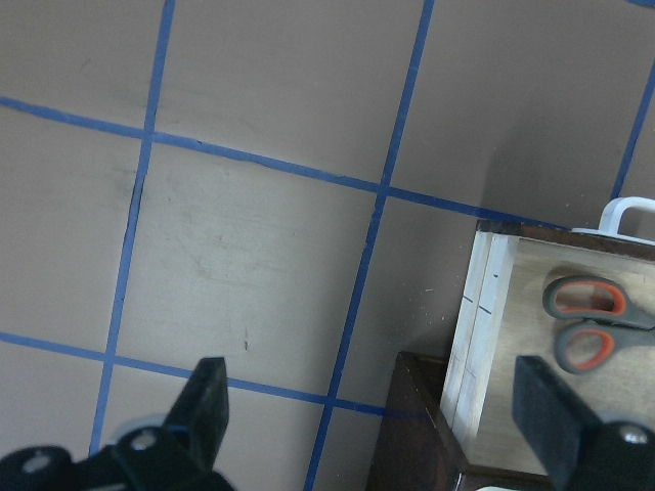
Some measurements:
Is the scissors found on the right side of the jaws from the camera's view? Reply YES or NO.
YES

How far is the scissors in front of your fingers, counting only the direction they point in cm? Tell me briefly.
Estimated 23 centimeters.

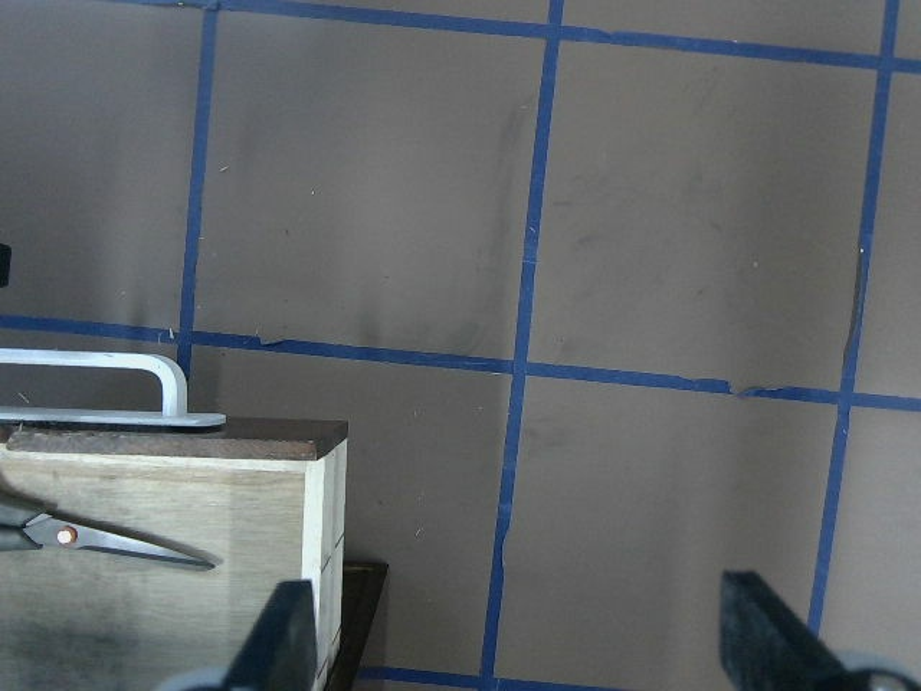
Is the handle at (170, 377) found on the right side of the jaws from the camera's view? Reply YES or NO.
NO

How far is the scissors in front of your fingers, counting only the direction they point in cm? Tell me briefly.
Estimated 20 centimeters.

